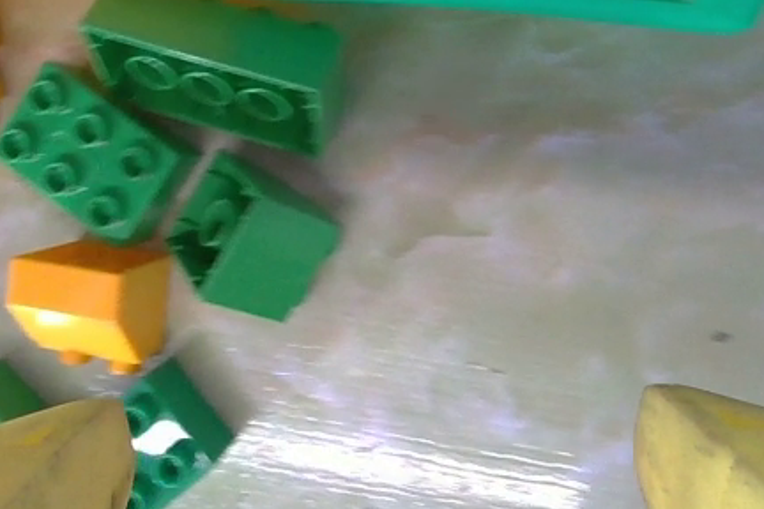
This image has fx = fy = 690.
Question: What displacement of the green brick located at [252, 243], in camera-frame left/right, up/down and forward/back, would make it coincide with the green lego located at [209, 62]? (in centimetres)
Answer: left by 0.9, up by 4.4, back by 0.6

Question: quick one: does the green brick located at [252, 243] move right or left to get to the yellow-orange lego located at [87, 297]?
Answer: left

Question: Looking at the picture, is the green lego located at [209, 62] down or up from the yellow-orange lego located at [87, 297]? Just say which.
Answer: up

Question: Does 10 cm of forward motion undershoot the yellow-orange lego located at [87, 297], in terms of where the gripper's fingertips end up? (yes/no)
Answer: no

